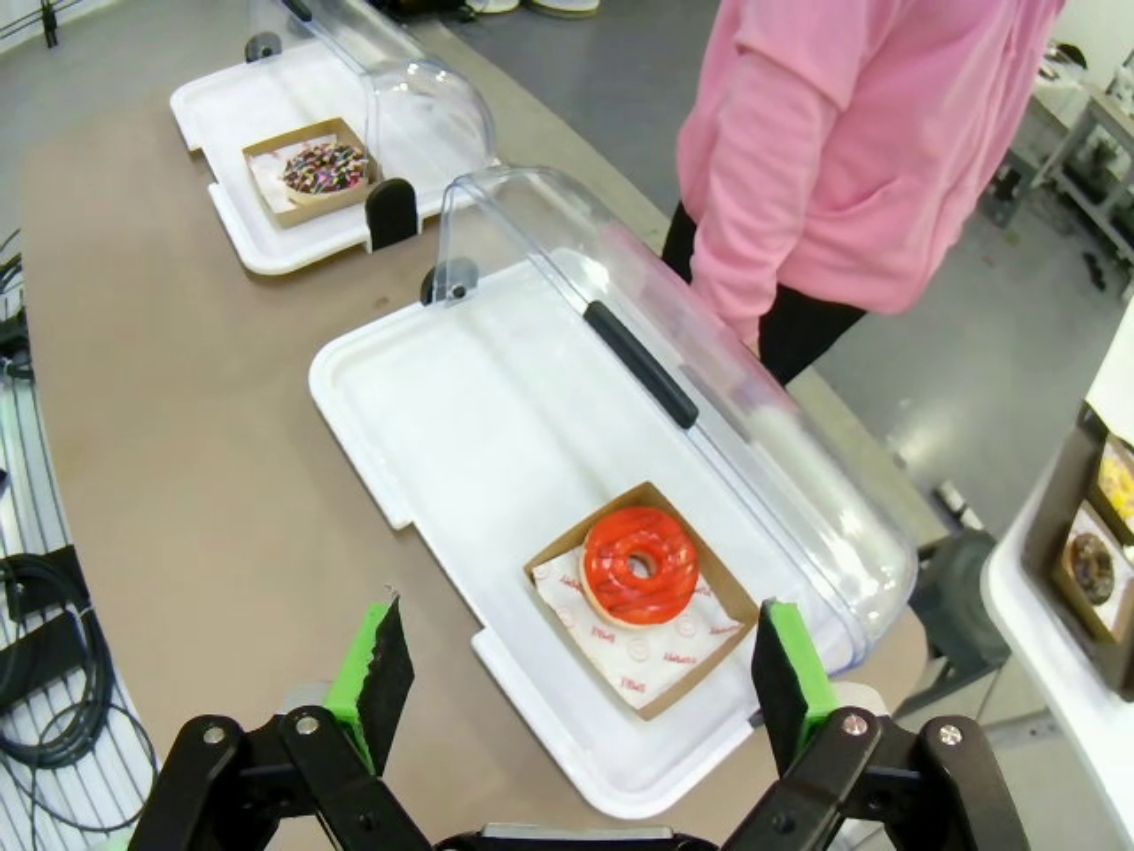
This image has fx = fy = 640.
grip width for the red glazed donut @ x=647, y=536 = 8.7cm
estimated depth of the red glazed donut @ x=647, y=536 = 47.9cm
Distance (the brown box @ x=730, y=593, the red glazed donut @ x=647, y=536) = 8.3cm
